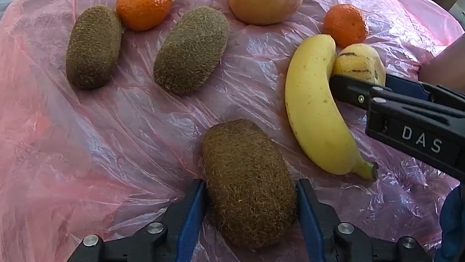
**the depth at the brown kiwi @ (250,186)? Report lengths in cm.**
9.8 cm

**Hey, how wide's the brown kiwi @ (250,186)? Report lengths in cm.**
4.0 cm

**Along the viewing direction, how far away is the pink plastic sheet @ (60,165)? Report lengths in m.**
0.086 m

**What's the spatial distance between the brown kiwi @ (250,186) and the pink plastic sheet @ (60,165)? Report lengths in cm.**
10.1 cm

